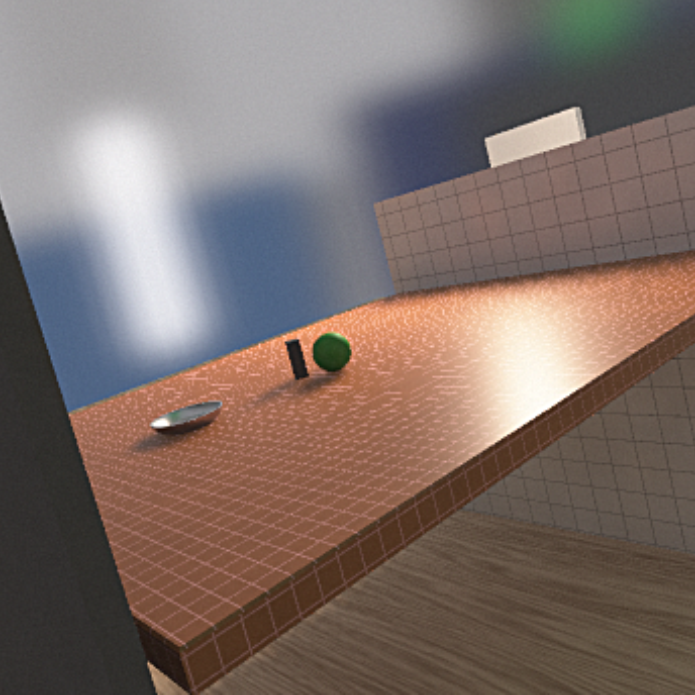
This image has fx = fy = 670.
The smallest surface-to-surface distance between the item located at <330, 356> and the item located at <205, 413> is 15.3 centimeters.
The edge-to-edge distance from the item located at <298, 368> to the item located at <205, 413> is 13.5 centimeters.
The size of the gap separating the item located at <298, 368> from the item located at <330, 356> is 1.4 centimeters.
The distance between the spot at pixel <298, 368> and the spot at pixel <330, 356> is 6.3 centimeters.
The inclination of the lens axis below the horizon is 10°.
